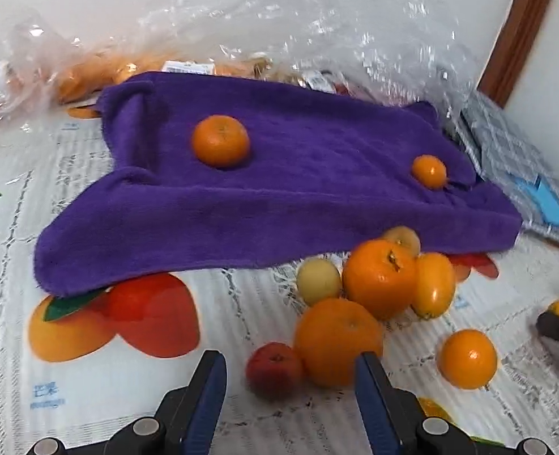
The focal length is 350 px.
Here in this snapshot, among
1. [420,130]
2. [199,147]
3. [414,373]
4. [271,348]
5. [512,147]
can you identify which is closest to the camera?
[271,348]

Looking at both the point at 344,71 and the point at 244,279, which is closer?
the point at 244,279

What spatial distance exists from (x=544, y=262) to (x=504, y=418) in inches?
9.15

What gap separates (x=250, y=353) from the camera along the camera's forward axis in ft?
0.49

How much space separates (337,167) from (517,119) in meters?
0.60

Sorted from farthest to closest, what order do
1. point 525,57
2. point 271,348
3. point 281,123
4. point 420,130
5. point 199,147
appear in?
point 525,57, point 420,130, point 281,123, point 199,147, point 271,348

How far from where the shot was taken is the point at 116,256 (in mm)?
155

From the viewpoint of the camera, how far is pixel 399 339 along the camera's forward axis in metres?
0.18

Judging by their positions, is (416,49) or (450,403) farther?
(416,49)

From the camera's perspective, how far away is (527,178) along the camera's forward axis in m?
0.41

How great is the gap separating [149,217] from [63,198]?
0.288 feet

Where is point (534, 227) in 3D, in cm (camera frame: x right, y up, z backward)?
(29.0, 0.9, -31.9)

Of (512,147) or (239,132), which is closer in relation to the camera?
(239,132)

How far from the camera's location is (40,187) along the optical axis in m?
0.20

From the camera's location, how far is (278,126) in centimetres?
33.8

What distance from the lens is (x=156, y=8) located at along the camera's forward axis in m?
0.34

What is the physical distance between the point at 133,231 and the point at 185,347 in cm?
6.0

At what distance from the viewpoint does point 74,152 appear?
0.24 m

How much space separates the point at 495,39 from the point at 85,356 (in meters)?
0.87

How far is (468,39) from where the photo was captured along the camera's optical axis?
22.46 inches

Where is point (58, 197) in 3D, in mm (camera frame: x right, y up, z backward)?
(-144, 24, -195)

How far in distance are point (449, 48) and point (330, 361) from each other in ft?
1.43

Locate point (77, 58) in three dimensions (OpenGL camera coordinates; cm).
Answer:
(-21.5, 18.9, -29.8)
